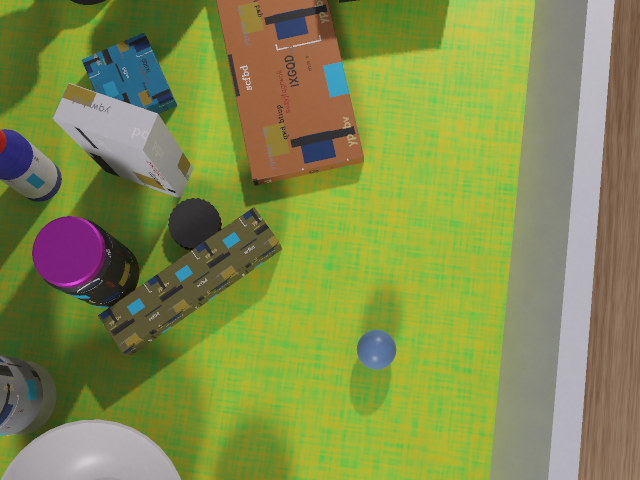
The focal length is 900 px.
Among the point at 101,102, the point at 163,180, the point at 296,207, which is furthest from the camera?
the point at 296,207

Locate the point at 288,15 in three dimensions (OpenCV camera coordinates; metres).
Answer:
(-0.034, -0.245, 0.978)

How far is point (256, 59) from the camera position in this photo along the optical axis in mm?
969

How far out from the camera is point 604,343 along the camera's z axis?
5.883ft

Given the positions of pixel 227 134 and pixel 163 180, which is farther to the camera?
pixel 227 134

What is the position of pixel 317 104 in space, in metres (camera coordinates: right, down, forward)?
(-0.003, -0.144, 0.955)

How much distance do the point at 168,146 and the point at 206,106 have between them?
136 millimetres

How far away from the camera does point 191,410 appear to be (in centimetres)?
91.5

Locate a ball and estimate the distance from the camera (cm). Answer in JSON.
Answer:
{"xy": [376, 349], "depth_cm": 87.9}

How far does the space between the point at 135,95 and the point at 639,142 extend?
4.140 feet

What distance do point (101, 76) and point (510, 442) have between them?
0.565 m

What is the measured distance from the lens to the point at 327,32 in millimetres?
971

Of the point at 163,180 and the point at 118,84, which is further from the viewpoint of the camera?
the point at 118,84

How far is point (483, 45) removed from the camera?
982 mm

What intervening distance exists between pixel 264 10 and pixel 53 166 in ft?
0.929

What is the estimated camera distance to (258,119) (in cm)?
95.4

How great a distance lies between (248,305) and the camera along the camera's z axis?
36.79 inches

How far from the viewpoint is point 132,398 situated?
36.22 inches
